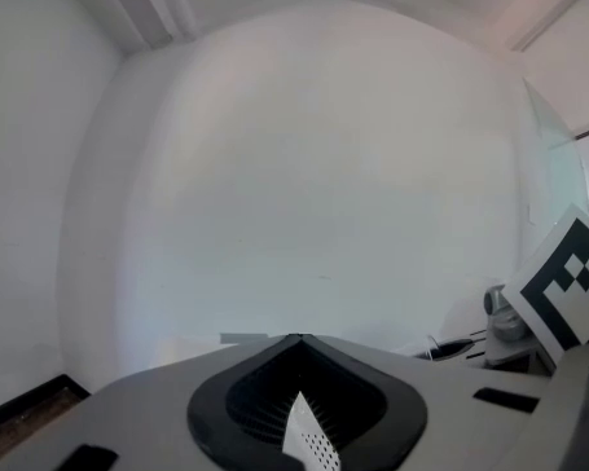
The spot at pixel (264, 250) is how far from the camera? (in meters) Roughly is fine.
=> About 0.59 meters
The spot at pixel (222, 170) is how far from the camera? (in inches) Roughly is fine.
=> About 24 inches
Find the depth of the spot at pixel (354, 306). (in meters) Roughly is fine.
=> About 0.58 meters
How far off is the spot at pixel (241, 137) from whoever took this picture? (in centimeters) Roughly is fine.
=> About 61 centimeters
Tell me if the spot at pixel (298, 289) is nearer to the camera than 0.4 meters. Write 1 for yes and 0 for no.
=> 0
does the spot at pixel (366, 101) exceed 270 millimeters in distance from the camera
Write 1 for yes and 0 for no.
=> 1
